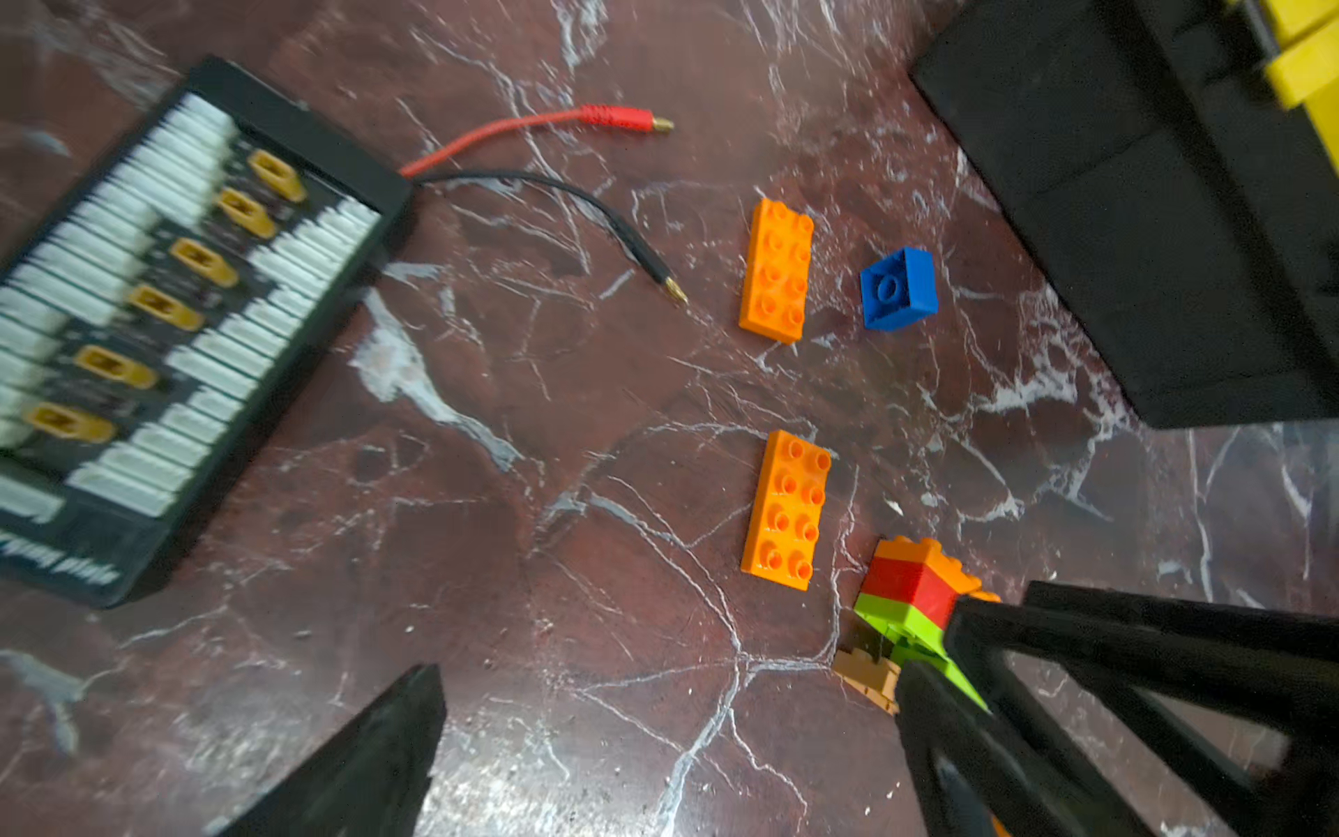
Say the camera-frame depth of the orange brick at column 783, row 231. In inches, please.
9.4 in
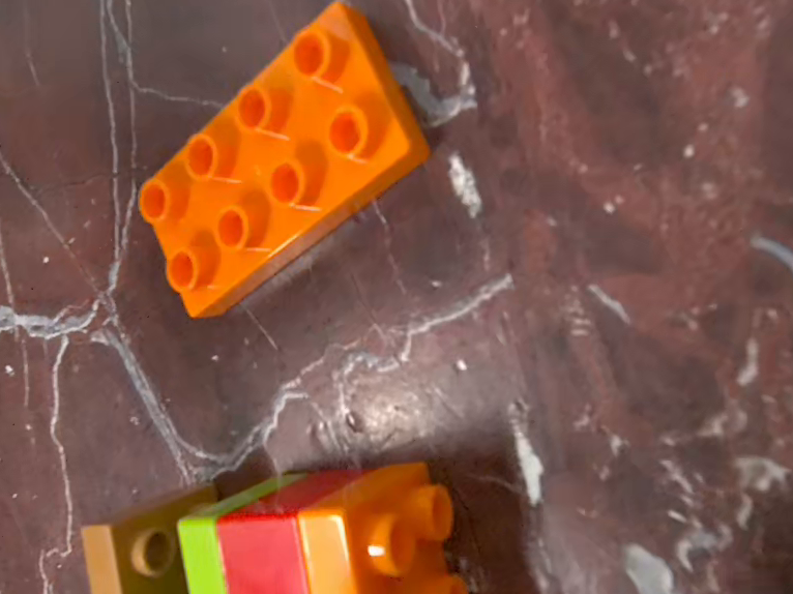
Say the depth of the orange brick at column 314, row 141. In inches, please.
5.5 in
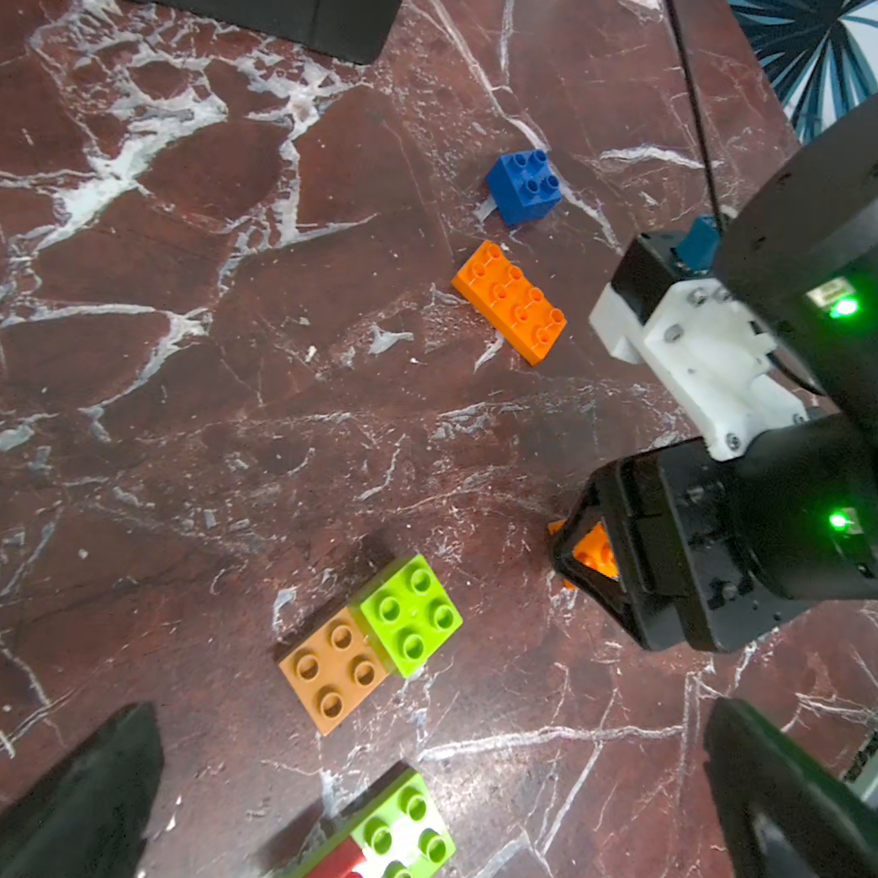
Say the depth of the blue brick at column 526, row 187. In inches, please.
12.5 in
